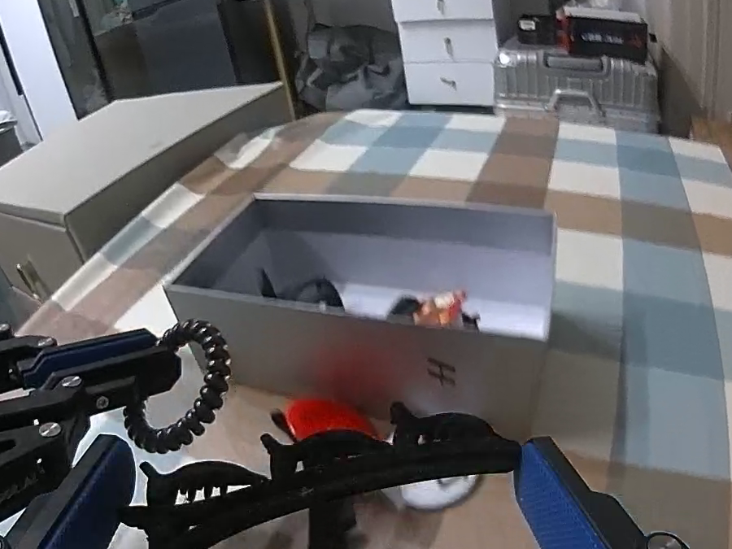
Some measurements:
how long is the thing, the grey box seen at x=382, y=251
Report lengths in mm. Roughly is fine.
205
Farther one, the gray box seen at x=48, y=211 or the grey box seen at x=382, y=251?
gray box
